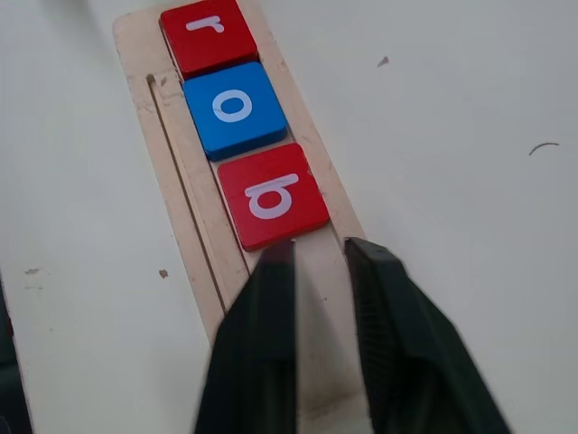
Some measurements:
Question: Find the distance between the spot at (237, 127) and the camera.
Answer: In camera coordinates, the spot at (237, 127) has a depth of 11.9 centimetres.

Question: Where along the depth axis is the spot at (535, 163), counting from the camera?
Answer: The spot at (535, 163) appears at a camera distance of 14.8 centimetres.

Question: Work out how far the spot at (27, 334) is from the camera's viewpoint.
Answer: The range from the camera to the spot at (27, 334) is 12.2 centimetres.

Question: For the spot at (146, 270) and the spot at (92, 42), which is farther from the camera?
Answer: When the spot at (146, 270) and the spot at (92, 42) are compared by camera distance, the farther is the spot at (92, 42).

